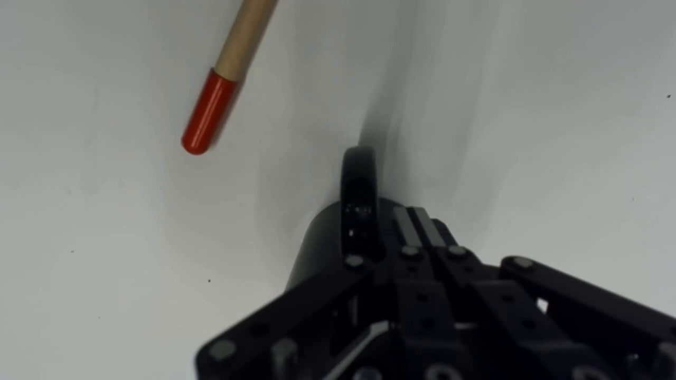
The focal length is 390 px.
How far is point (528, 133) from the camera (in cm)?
20.7
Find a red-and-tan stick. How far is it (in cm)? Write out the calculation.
Position in the image: (228, 72)
Edge pixels: (213, 67), (241, 80)
Apparent size = sqrt((241 - 213)**2 + (80 - 67)**2) = 31 px
Real size ~ 1.5 cm
Distance from the camera = focal length * real size / apparent size = 390 * 1.5 / 31 = 18.9 cm
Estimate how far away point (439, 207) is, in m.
0.23
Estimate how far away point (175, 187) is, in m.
0.24
